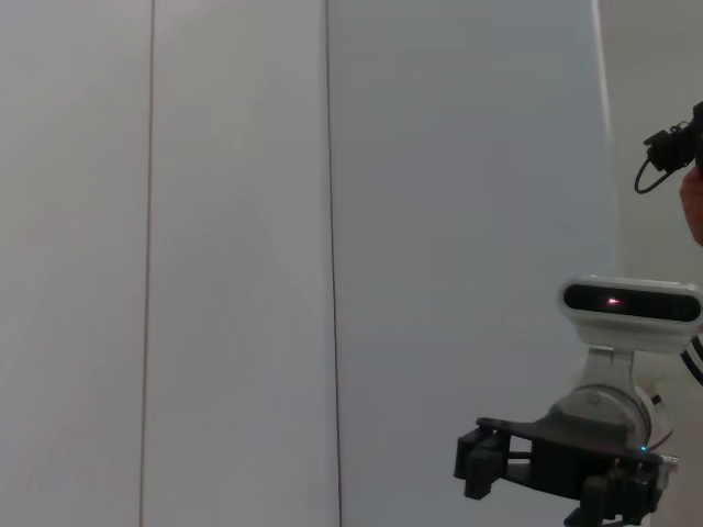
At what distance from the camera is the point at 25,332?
48.3cm

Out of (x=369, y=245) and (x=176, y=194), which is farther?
(x=369, y=245)

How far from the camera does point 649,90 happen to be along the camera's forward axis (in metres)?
1.696

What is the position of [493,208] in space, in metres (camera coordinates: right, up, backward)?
(0.186, 0.073, -0.833)

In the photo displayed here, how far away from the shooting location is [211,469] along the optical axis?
0.660 metres

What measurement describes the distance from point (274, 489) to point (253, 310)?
20.1 cm

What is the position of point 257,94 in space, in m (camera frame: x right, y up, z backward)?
(-0.104, 0.207, -0.807)

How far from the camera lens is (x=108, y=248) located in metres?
0.564

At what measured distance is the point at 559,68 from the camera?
2.684 feet

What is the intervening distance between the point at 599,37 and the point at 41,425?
729mm

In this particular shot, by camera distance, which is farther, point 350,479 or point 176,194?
point 350,479

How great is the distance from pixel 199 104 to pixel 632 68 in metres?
1.390

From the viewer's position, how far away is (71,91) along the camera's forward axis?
0.546 meters

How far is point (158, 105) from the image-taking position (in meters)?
0.642

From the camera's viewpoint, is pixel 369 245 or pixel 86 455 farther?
pixel 369 245

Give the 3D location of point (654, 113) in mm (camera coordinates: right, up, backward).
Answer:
(771, 381, -1683)

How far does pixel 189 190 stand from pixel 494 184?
0.381m

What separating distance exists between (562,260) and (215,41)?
46.9cm

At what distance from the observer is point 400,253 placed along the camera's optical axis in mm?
881

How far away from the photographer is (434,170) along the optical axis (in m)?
0.873

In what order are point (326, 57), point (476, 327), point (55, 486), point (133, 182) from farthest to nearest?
point (326, 57) > point (476, 327) > point (133, 182) > point (55, 486)

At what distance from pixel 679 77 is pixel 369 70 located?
1.099 m

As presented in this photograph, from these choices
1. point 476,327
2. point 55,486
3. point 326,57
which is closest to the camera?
point 55,486
